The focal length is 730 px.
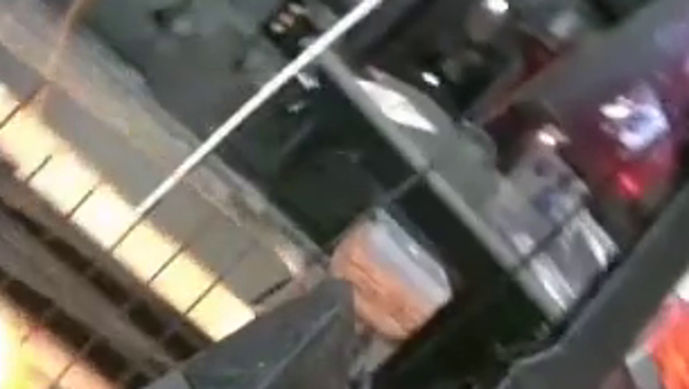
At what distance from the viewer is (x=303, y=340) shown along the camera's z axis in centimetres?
8.3

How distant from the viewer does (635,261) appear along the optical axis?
0.45 meters

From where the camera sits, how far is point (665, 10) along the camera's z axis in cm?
76.6

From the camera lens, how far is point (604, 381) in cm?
43.3

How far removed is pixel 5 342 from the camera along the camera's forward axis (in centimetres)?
26.7

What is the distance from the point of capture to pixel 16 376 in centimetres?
26.3
